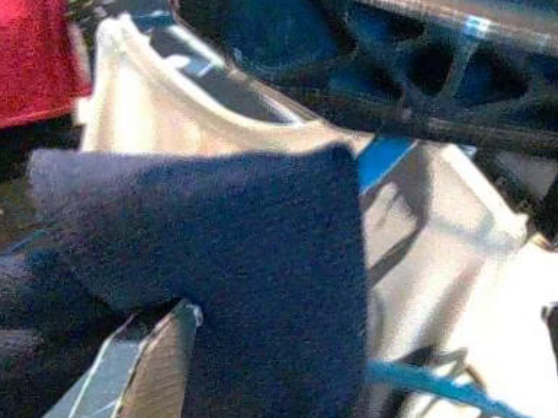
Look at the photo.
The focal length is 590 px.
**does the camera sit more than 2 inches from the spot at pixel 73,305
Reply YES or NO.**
YES.

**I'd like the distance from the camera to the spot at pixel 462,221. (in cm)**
43.7 centimeters.

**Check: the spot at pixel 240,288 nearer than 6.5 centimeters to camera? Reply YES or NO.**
NO.

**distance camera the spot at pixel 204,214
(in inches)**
4.0 inches.

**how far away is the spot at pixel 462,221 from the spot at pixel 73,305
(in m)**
0.369 meters.

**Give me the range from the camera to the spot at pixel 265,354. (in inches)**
4.3 inches.

